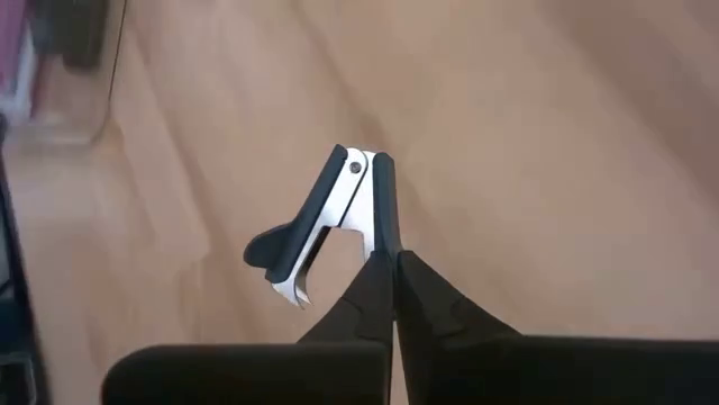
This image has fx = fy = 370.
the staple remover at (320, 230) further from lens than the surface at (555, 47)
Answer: nope
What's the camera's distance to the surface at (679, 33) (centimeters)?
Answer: 17.4 centimeters
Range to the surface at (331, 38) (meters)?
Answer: 0.243 meters
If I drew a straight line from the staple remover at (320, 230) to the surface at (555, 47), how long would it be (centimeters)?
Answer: 16.7 centimeters
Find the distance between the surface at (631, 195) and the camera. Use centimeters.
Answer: 17.2 centimeters
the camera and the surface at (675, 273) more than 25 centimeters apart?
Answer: nope
